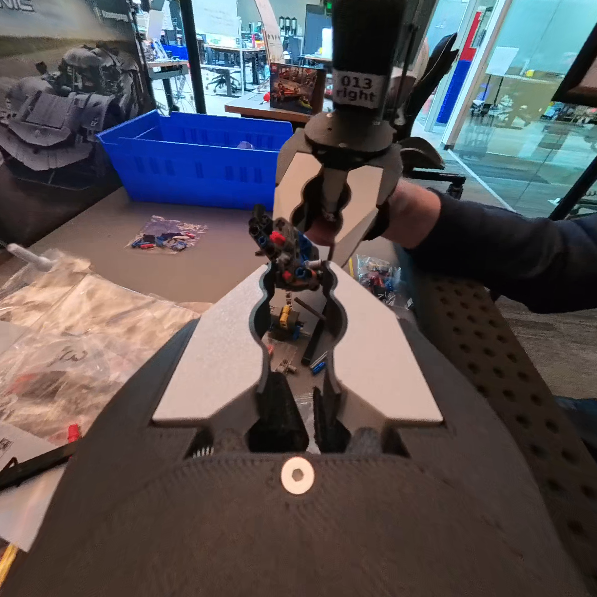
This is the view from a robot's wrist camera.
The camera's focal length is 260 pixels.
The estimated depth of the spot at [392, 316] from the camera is 0.095 meters.
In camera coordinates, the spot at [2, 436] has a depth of 0.163 meters.
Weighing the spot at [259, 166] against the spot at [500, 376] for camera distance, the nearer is the spot at [500, 376].
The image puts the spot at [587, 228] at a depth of 0.304 meters.
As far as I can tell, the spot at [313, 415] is 0.221 meters from the camera.
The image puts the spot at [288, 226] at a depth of 0.141 meters.
